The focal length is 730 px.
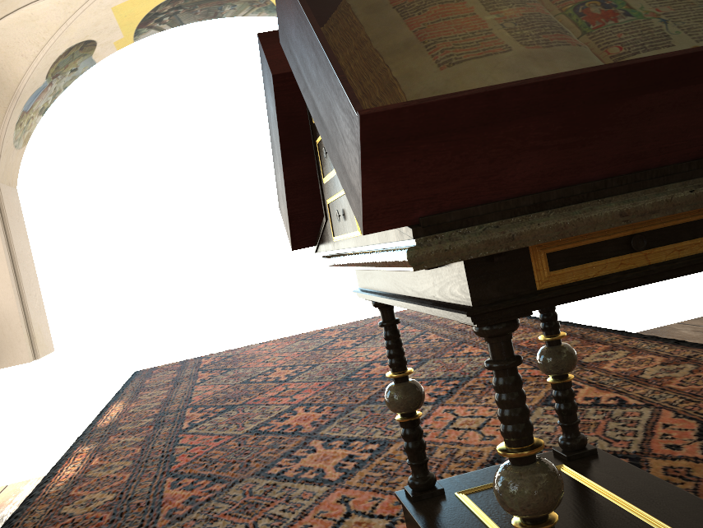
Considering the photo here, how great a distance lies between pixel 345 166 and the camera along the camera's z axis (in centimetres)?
144

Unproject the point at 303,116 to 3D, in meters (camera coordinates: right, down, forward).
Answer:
(-0.16, -0.49, 2.46)

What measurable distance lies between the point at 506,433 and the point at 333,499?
2.01 metres

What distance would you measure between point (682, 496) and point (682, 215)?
1.16 meters

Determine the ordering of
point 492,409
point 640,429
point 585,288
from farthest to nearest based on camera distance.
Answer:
1. point 492,409
2. point 640,429
3. point 585,288

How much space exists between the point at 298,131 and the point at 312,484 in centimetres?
202

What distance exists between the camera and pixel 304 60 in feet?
5.40

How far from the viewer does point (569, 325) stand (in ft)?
22.4

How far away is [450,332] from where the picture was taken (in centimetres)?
783

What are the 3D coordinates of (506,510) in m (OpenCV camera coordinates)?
(0.35, 0.55, 1.64)

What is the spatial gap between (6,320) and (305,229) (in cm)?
1532

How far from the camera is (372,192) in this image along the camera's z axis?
4.41ft

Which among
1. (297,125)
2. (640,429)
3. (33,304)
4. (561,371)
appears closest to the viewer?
(297,125)

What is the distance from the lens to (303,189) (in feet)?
8.83

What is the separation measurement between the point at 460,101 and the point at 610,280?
0.58 meters

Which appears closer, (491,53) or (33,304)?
(491,53)

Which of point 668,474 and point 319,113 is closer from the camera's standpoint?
point 319,113

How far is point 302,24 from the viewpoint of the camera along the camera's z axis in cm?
157

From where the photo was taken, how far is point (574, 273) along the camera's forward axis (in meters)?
1.59

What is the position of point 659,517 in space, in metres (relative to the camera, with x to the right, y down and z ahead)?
(0.94, 0.77, 2.23)

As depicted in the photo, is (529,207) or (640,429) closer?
(529,207)

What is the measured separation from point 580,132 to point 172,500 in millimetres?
3305

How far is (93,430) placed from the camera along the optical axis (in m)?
6.43
